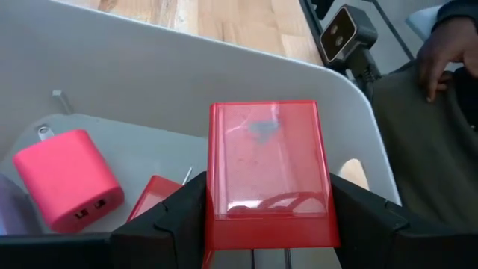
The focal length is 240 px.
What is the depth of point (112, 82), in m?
0.137
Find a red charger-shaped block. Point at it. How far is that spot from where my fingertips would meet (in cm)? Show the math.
Where the fingertips would meet: at (263, 179), depth: about 11.0 cm
Red charger-shaped block: at (66, 175), depth: about 10.8 cm
Forward = object depth - fingertip depth = 10.8 - 11.0 = -0.2 cm
Right of the fingertips: about -8.9 cm
Down from the fingertips: about -0.2 cm
Distance = sqrt(forward^2 + right^2 + down^2) = sqrt((-0.2)^2 + (-8.9)^2 + (-0.2)^2) = 8.9 cm
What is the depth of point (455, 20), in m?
0.465
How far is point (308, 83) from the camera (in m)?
0.126
